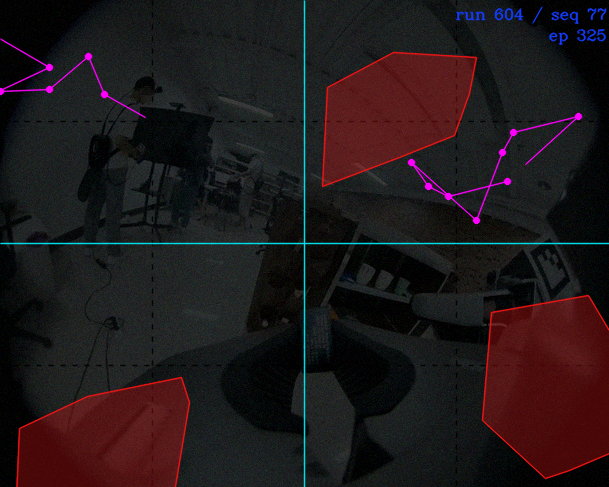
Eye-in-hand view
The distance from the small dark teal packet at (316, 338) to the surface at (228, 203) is 3.60 m.
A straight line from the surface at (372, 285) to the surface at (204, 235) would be 2.40 m long.
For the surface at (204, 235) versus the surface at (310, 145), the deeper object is the surface at (310, 145).
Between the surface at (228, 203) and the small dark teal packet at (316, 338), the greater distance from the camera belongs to the surface at (228, 203).
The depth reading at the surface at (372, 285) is 0.69 m.
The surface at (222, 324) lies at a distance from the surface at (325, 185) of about 4.75 m.
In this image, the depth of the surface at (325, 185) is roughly 4.64 m.
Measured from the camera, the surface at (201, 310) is 0.90 m away.
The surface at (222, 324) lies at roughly 0.89 m from the camera.
